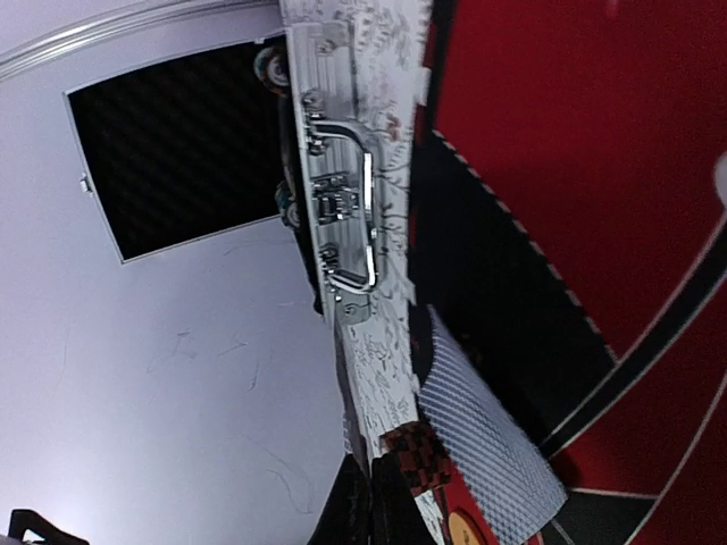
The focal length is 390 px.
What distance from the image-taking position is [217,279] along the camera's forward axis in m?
0.46

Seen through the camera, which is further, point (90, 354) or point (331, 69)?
point (90, 354)

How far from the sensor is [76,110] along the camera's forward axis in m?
0.28

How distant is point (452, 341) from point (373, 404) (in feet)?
0.85

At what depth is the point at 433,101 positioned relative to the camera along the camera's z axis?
0.12 m

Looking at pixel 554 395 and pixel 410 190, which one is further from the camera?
pixel 410 190

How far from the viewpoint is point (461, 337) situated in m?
0.14

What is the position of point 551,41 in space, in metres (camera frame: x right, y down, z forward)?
(0.037, -0.045, 0.062)

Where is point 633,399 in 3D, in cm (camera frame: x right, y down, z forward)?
(5.3, 2.6, 6.1)

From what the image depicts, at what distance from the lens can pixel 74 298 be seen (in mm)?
412

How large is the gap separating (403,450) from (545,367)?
0.363 ft

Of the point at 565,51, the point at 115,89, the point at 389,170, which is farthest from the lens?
the point at 115,89

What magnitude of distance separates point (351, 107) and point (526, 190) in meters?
0.14

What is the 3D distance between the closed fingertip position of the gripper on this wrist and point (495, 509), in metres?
0.06

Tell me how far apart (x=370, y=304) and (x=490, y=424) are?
171mm

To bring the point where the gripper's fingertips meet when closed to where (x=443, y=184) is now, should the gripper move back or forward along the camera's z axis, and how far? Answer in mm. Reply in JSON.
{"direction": "forward", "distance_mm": 31}

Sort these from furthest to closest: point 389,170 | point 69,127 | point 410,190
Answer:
point 69,127, point 389,170, point 410,190

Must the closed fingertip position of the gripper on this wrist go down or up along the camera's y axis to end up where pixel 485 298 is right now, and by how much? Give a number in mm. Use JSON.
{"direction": "up", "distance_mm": 44}

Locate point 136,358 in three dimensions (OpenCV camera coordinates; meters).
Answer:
(-0.300, 0.116, 0.439)

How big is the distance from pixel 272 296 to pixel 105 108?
297 millimetres

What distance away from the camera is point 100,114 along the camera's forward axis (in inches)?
11.86

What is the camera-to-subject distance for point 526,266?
0.298ft

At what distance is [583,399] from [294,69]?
18.9 cm

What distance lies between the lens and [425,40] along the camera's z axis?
0.11m

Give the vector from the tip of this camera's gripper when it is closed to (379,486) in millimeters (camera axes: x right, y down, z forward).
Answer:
(2, -5, -18)

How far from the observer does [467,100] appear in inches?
3.85

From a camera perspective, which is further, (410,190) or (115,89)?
(115,89)
